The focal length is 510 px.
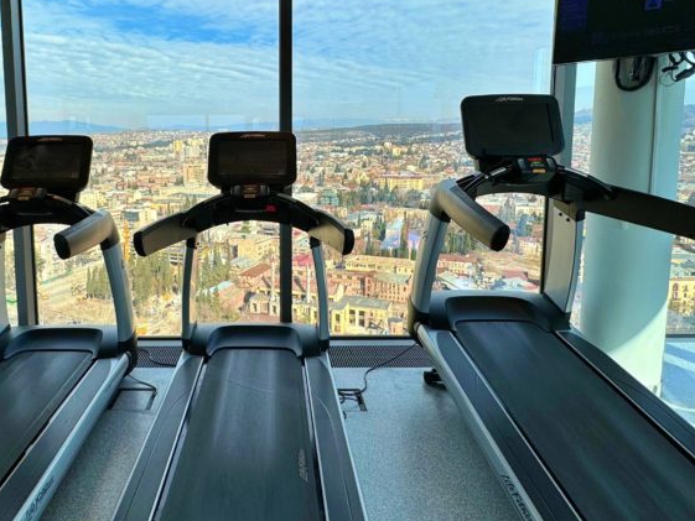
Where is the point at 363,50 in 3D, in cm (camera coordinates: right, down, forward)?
(10, -156, 371)

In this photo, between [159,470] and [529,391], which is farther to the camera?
[529,391]

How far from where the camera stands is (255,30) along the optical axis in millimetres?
3543

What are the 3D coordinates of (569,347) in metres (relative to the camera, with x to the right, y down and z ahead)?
(1.24, 0.47, 3.40)

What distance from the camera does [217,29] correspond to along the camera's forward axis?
353cm

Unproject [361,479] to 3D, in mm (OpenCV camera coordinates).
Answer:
(28, 1038, 2679)

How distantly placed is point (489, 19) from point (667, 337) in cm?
289

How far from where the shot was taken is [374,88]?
3.79 m

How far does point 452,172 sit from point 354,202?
78 cm

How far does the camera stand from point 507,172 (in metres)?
3.08

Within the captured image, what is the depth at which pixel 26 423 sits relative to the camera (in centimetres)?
234

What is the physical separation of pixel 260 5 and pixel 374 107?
1.13 meters

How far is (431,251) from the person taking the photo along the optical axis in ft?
10.9

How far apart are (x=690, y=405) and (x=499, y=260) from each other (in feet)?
4.56

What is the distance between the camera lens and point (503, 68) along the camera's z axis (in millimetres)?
3928

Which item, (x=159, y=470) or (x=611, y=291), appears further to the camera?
(x=611, y=291)

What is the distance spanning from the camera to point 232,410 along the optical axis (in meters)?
2.64

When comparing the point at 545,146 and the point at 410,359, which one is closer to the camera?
the point at 545,146

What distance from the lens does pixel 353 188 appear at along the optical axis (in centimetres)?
406

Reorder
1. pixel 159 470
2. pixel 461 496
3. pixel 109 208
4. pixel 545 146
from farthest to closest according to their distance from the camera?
pixel 109 208, pixel 545 146, pixel 461 496, pixel 159 470

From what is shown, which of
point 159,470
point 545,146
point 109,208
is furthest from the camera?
point 109,208

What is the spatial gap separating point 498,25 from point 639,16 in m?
1.04

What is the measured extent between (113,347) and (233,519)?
164 centimetres
